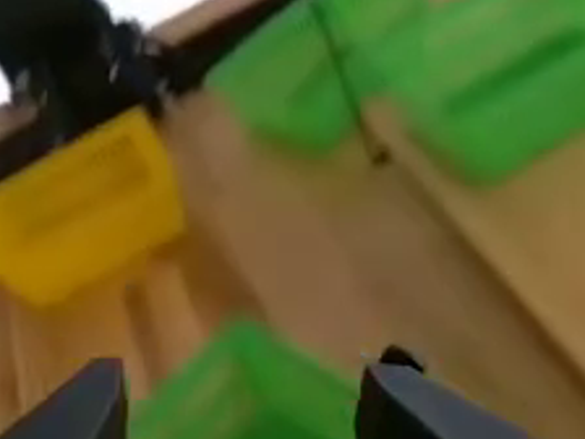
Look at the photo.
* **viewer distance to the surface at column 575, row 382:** 43.2 centimetres
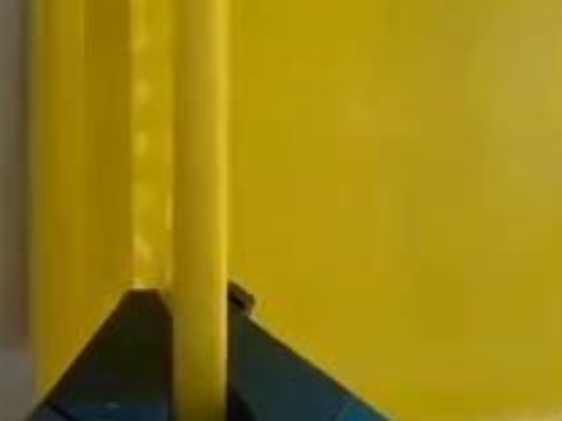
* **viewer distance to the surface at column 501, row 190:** 25.2 centimetres
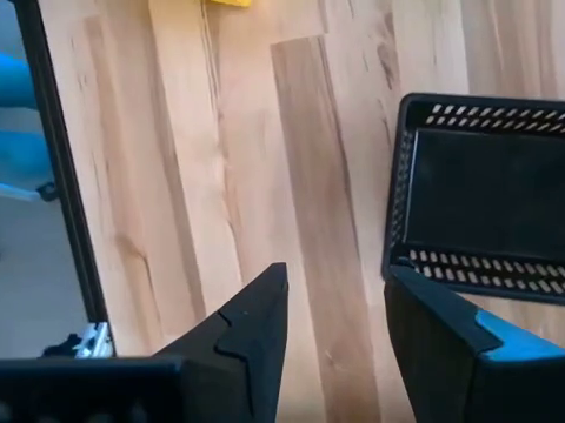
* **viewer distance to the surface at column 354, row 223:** 28.1 centimetres
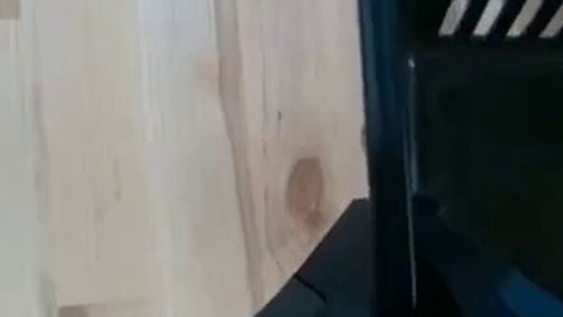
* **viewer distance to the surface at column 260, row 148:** 27.0 centimetres
